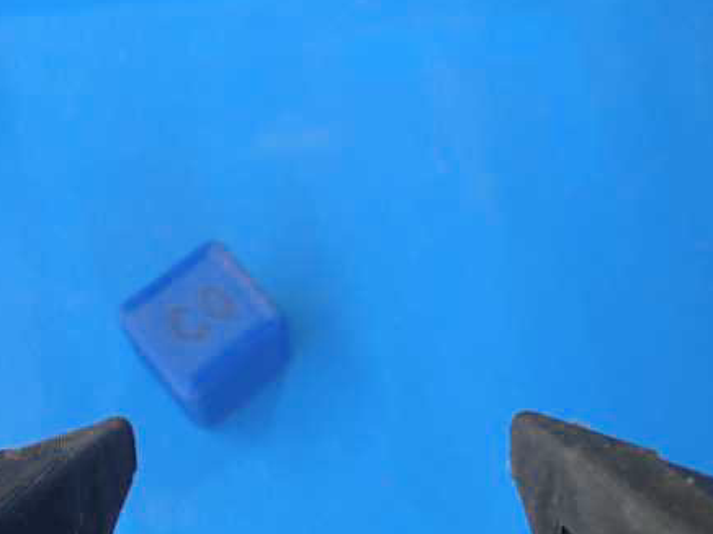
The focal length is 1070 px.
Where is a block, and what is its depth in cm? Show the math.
Pixel: (203, 329)
Edges: (164, 273), (255, 393)
Span in the image = sqrt((255 - 164)^2 + (393 - 273)^2) = 151 px
Actual span: about 5.0 cm
Distance = focal length * actual span / span in the image = 1070 * 5.0 / 151 = 35.4 cm
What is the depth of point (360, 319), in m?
0.370
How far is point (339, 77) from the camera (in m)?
0.394
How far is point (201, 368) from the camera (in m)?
0.331
